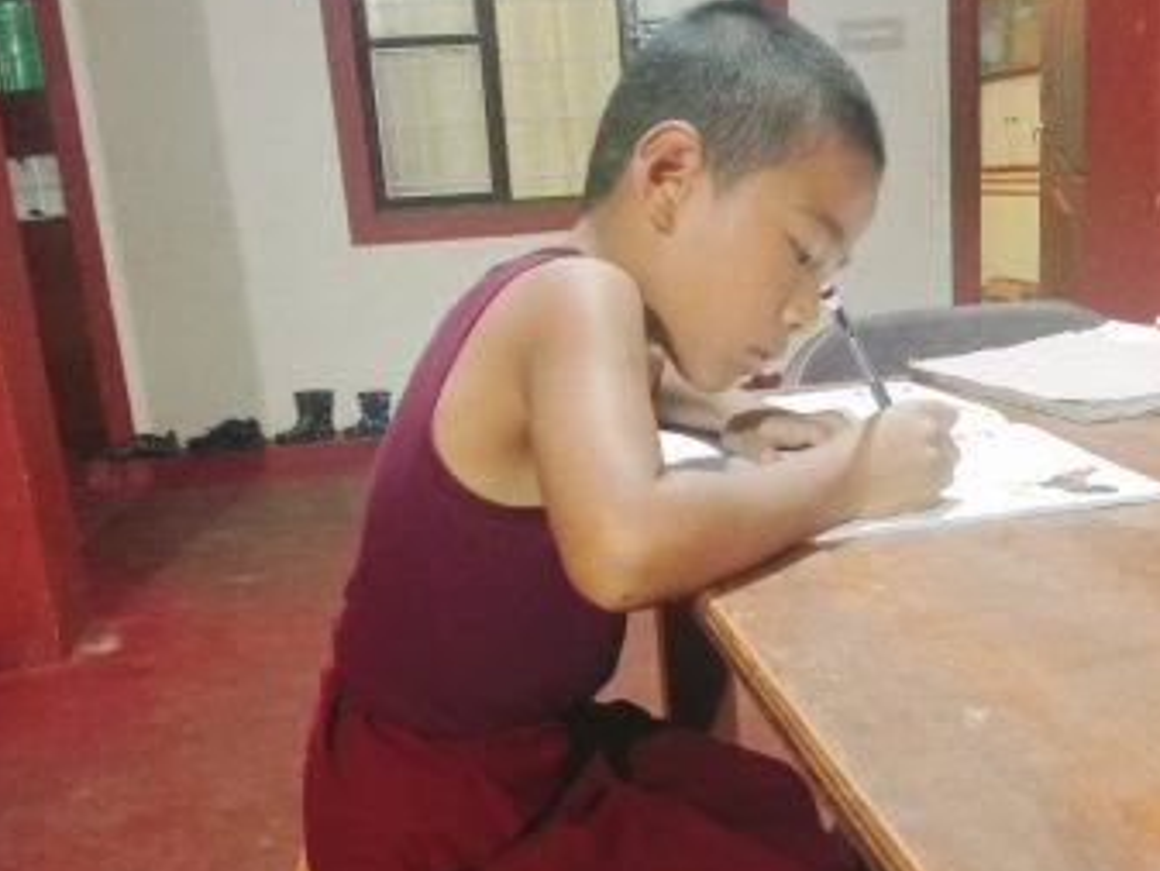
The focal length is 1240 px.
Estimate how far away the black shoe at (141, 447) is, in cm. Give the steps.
Edges: (102, 454), (180, 446)
Real span across the view ≈ 29.2 cm
Apparent span = √((180 − 102)² + (454 − 446)²) = 78 px
Depth = focal length × real span ÷ apparent span = 1240 × 29.2 ÷ 78 = 464.2 cm
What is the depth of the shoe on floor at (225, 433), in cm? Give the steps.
Edges: (186, 442), (264, 436)
Real span across the view ≈ 29.0 cm
Apparent span = √((264 − 186)² + (442 − 436)²) = 78 px
Depth = focal length × real span ÷ apparent span = 1240 × 29.0 ÷ 78 = 461.0 cm
